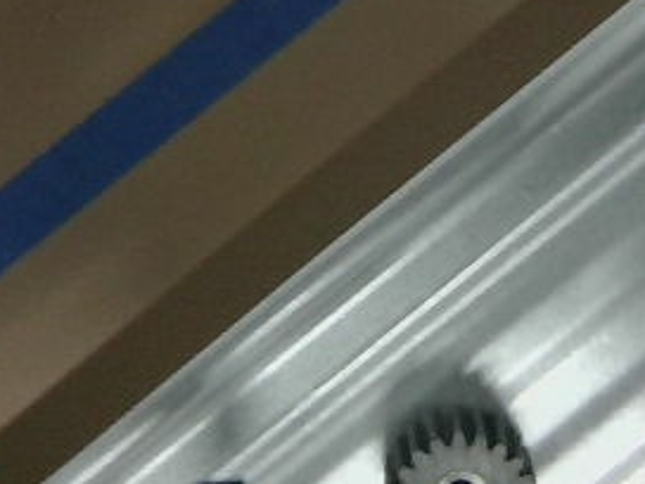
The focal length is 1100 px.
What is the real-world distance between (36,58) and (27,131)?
1.1 centimetres

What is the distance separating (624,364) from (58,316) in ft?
0.28

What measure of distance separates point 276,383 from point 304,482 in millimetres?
16

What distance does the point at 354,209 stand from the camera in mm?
164

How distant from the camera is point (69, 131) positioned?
16.6 centimetres

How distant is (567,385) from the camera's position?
0.16 m

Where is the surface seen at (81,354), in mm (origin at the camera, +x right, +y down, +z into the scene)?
(-35, 16, 171)

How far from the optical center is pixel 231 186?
0.541 feet

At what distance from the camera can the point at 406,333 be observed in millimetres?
164

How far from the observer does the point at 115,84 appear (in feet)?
0.54

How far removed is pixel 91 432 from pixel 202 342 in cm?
2.2

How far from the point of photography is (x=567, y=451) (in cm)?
16.5

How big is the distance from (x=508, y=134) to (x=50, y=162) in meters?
0.07

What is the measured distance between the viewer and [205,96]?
0.535 ft

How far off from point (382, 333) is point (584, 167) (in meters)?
0.04

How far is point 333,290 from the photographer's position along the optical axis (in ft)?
0.53

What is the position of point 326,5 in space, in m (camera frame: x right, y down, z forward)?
(0.000, -0.034, 0.159)

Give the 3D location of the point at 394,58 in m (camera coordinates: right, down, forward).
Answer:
(0.010, -0.027, 0.160)
